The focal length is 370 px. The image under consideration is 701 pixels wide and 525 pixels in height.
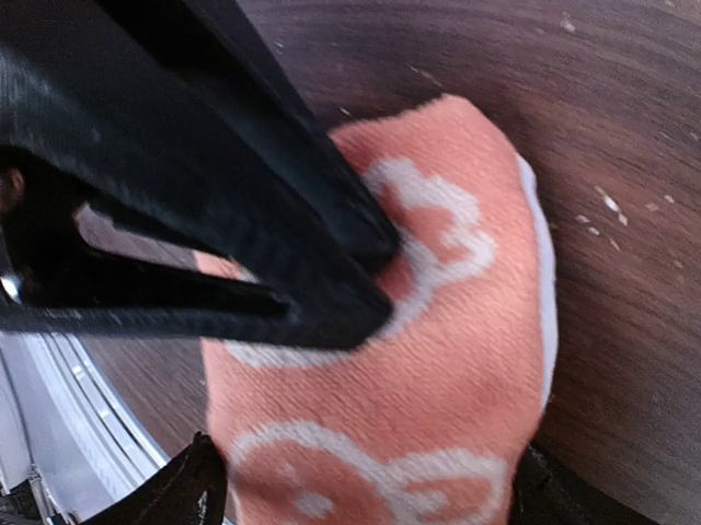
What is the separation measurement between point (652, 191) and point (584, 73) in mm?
36

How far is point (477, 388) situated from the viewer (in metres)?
0.06

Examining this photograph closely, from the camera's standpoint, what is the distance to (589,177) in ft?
0.26

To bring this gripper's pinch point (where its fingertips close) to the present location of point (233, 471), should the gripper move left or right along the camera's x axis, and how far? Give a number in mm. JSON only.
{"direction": "left", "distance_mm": 30}

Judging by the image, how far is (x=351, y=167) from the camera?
0.07 m

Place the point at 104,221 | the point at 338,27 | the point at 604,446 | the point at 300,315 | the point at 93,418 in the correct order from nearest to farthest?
the point at 300,315
the point at 604,446
the point at 338,27
the point at 104,221
the point at 93,418

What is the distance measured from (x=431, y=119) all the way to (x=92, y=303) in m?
0.07

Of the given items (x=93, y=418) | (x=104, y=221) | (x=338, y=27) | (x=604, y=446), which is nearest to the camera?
(x=604, y=446)

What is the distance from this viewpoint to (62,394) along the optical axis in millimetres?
267

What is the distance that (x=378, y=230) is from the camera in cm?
7.0

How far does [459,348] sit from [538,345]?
0.02m

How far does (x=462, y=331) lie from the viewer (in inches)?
2.57

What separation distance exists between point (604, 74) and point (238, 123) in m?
0.09

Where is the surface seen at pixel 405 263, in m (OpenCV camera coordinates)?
(0.010, 0.001, 0.072)

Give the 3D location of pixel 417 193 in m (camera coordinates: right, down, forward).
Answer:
(0.012, -0.013, 0.069)

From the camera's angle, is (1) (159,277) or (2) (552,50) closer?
(1) (159,277)

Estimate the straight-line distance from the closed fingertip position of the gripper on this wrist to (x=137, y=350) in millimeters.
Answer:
157

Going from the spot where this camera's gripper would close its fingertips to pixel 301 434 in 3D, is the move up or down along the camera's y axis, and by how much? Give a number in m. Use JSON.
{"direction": "up", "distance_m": 0.020}

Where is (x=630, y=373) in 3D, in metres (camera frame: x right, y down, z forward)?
(0.073, 0.030, 0.077)

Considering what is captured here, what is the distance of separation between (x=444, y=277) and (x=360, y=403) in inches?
1.11

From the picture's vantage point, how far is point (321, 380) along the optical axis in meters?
0.07

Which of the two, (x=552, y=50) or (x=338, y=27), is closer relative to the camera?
(x=552, y=50)

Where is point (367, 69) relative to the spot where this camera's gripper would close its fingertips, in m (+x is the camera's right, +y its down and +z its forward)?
(0.002, -0.115, 0.016)

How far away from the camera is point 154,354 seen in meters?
0.17

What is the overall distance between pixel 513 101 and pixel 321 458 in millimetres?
98

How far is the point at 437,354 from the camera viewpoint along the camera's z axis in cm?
6.5
